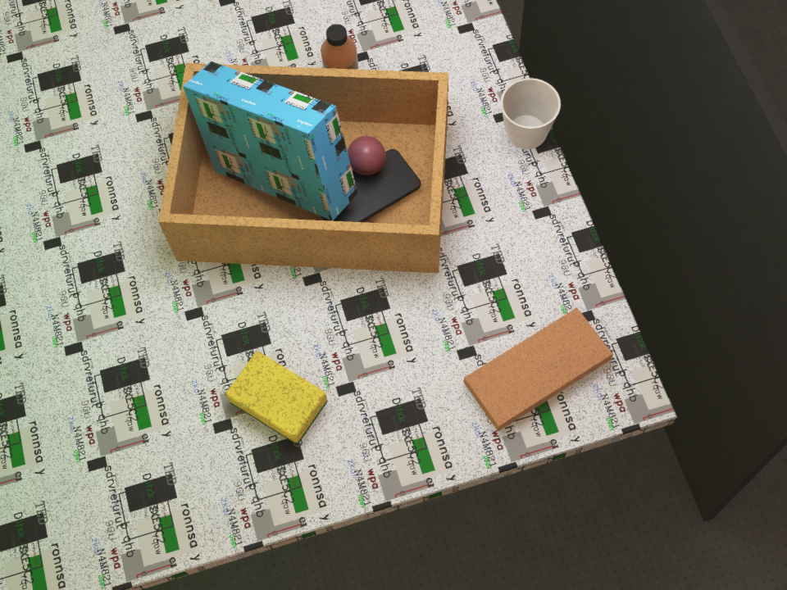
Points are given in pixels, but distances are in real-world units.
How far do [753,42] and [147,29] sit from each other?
1.684m

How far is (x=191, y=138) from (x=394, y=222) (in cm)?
31.8

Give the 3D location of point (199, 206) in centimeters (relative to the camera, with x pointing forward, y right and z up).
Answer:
(166.3, -28.7, 13.0)

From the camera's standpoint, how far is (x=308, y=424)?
1.506 meters

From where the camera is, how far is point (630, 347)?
5.096 ft

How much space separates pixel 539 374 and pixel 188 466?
0.487 m

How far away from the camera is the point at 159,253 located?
163.7 cm

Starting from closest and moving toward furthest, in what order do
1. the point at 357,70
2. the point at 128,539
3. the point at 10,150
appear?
the point at 128,539 → the point at 357,70 → the point at 10,150

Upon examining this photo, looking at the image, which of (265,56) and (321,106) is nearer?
(321,106)

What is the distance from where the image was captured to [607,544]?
234.3 centimetres

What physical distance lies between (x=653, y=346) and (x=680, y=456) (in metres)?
0.248

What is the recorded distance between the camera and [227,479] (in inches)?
58.88

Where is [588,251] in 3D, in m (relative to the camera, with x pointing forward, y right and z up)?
(1.615, 0.279, 0.062)

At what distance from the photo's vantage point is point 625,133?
2138mm

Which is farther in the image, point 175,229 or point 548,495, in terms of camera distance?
point 548,495

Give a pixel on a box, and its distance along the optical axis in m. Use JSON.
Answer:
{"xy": [537, 369], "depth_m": 1.520}

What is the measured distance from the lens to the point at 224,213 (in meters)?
1.657

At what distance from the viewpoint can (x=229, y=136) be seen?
1575 millimetres

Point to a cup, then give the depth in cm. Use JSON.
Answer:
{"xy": [529, 111], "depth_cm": 170.1}
